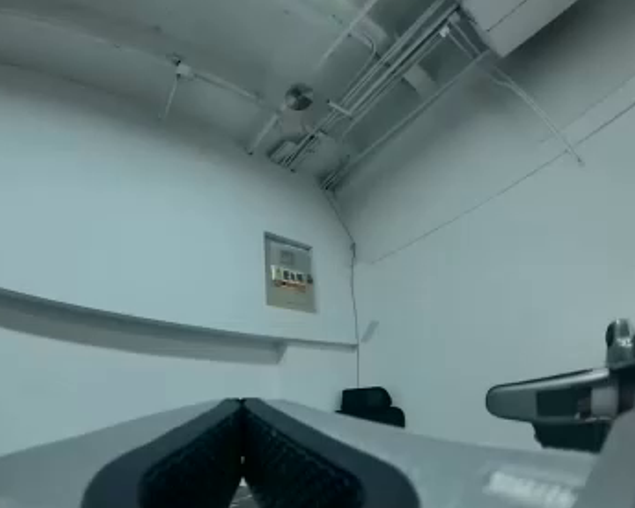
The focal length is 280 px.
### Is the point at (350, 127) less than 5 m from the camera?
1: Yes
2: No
1

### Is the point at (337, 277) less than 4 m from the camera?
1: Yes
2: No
1

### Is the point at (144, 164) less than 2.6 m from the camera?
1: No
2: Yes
2

